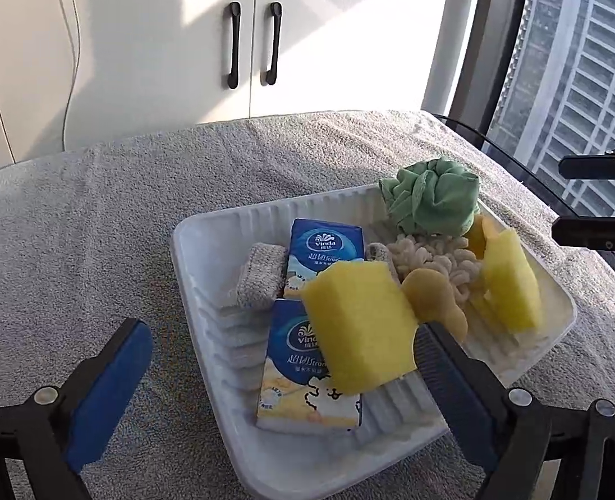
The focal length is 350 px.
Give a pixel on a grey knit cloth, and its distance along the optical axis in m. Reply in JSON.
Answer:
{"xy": [258, 276], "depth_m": 0.216}

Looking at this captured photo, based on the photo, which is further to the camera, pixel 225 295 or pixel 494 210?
pixel 494 210

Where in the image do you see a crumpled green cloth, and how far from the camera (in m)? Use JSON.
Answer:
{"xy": [432, 200], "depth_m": 0.244}

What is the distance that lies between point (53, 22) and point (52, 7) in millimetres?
22

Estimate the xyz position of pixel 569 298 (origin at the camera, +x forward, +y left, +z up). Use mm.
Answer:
(226, -218, -44)

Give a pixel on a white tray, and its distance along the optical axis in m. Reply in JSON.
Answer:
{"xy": [284, 487], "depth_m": 0.127}

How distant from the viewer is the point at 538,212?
0.371 metres

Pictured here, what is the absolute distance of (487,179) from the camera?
404 millimetres

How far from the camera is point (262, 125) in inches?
16.63

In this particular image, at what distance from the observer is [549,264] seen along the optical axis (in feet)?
0.990

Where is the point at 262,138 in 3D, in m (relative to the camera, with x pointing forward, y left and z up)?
(0.395, 0.052, 0.133)

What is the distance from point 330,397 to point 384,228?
17.5 cm

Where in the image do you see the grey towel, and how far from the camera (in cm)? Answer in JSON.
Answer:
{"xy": [70, 262], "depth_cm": 22.6}

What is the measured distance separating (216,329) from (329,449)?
0.095 m

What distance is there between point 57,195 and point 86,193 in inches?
1.47

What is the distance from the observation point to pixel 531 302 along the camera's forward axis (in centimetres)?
21.4

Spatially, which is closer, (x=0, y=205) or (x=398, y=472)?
(x=398, y=472)

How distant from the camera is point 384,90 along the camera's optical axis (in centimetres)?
59.4

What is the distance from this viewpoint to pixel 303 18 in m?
0.435

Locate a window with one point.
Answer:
[609, 37]

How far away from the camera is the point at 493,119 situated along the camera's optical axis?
0.688 m

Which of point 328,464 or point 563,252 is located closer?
point 328,464
